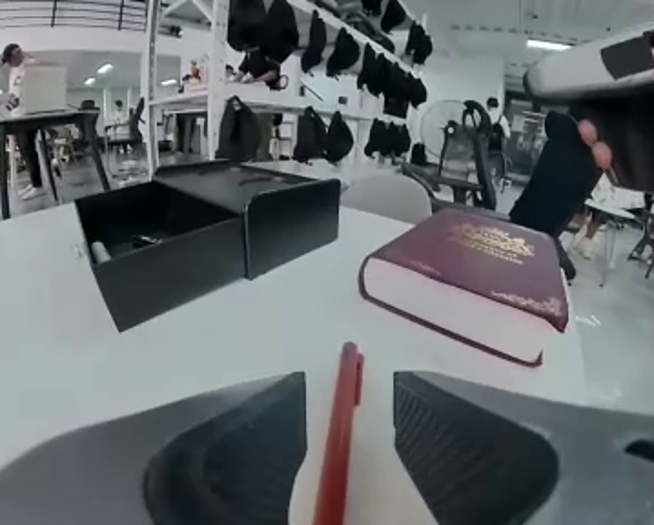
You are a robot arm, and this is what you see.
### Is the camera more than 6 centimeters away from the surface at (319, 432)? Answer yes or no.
Yes

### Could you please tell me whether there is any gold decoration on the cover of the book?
Yes, the cover has gold decoration on it.

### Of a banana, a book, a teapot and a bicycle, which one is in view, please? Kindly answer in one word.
Book

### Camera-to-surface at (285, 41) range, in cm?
79.5 centimeters

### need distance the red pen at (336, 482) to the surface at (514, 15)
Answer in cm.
482.9 centimeters

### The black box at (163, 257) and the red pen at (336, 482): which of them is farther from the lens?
The black box

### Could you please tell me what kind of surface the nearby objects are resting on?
A white tabletop

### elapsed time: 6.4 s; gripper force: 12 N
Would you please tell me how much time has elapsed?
6.4 s

